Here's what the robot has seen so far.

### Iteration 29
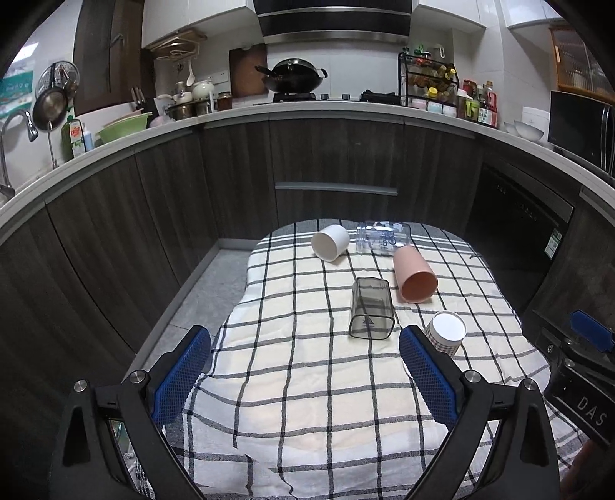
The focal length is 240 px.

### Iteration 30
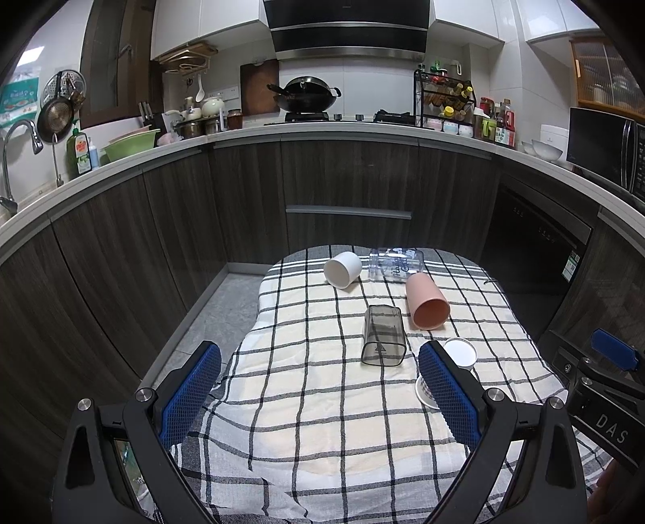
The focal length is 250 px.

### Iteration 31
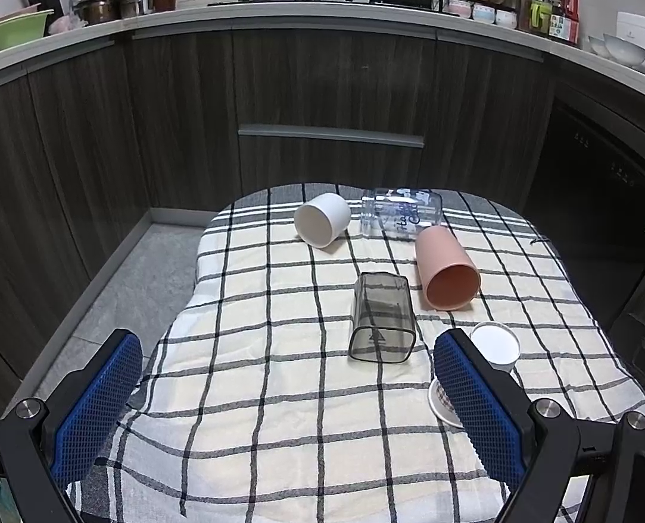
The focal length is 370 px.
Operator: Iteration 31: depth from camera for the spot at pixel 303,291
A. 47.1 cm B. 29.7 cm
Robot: A. 47.1 cm
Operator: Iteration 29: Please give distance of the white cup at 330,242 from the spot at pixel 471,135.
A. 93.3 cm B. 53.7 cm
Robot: A. 93.3 cm
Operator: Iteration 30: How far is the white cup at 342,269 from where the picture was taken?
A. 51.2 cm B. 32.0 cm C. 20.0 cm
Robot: A. 51.2 cm
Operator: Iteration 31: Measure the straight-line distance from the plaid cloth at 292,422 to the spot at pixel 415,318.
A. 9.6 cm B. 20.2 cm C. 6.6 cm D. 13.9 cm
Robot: B. 20.2 cm
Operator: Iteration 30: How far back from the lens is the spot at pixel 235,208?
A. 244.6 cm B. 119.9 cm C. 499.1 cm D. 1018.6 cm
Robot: B. 119.9 cm
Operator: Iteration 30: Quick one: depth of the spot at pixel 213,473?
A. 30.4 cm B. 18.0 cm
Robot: B. 18.0 cm
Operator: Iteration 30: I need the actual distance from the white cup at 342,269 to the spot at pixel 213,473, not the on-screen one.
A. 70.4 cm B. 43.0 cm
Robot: B. 43.0 cm
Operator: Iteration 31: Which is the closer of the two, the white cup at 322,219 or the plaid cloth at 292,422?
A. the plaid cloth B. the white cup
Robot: A. the plaid cloth
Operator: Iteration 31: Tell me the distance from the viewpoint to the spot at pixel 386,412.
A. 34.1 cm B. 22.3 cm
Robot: A. 34.1 cm
